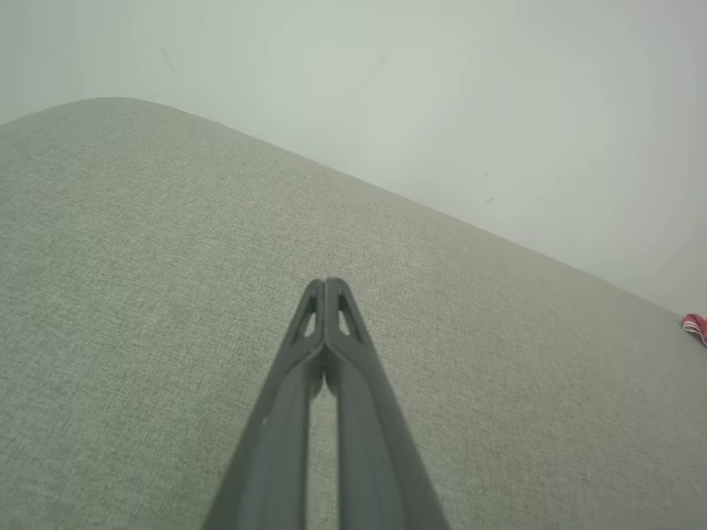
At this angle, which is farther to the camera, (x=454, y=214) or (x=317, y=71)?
(x=454, y=214)

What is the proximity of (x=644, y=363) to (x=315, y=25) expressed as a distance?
1.884ft

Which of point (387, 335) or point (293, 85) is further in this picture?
point (293, 85)

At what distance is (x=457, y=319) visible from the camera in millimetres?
282

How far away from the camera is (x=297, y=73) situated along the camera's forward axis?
54.4cm

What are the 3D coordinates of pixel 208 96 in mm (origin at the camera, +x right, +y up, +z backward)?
(-232, 271, -559)

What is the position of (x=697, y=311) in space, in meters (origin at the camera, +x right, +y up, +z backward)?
(0.701, -0.094, -0.753)

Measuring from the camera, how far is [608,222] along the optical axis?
2.175 feet

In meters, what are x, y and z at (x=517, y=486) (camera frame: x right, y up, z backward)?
(0.091, -0.123, -0.196)

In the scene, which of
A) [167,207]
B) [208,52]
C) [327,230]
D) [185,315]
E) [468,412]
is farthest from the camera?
[208,52]

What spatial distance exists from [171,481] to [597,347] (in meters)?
0.36

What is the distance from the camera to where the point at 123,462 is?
13.1 cm

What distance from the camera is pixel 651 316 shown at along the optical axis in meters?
0.48

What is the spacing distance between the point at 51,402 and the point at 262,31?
552 mm

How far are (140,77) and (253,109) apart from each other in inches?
7.39

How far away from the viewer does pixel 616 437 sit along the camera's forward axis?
25.5 centimetres

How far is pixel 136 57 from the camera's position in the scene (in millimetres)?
526

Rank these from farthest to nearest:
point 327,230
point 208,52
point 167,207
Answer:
point 208,52 > point 327,230 > point 167,207

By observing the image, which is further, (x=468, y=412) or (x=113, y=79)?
(x=113, y=79)

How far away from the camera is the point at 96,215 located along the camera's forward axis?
0.22 meters

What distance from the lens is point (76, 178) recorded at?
24.6cm

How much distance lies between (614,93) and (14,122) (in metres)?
0.76

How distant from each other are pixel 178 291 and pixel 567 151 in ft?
2.07
